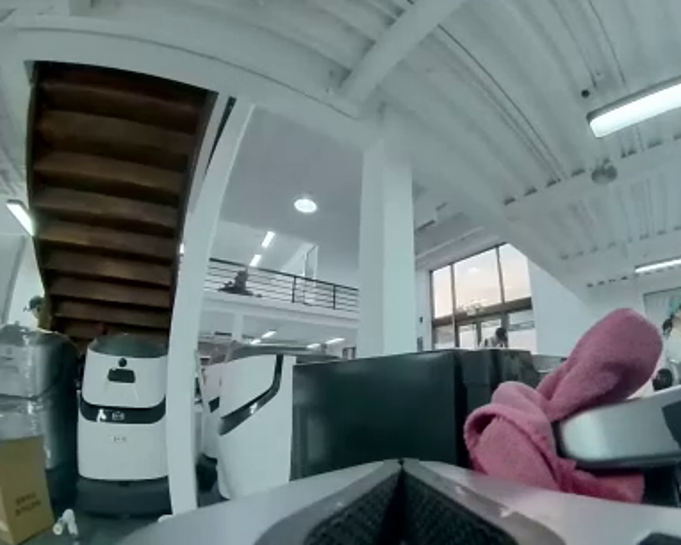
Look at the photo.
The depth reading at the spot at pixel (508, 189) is 238 centimetres.
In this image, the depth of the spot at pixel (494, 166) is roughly 216 centimetres.
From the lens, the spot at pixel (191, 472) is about 89 centimetres away.
